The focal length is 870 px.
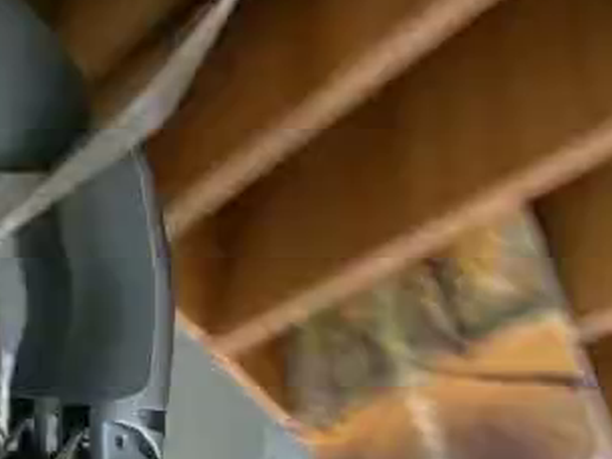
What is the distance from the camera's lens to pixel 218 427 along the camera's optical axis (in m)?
1.294

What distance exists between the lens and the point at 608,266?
15.3 cm

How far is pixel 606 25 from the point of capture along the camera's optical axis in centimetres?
14.2

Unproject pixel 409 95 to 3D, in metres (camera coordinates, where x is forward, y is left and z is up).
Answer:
(0.168, -0.017, 0.024)

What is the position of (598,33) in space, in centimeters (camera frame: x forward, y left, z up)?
(14.2, -4.1, 2.8)

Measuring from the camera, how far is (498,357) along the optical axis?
15.8 centimetres

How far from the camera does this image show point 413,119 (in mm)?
163

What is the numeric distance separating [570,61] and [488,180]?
2.0 centimetres

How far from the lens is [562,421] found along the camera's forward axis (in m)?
0.147

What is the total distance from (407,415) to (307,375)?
2.4 centimetres

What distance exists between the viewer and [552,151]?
0.137 meters

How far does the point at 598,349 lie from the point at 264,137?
8.0cm

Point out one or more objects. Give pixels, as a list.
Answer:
- thin card (111, 139)

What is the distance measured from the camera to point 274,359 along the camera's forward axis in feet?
0.600

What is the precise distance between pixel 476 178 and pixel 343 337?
0.156ft
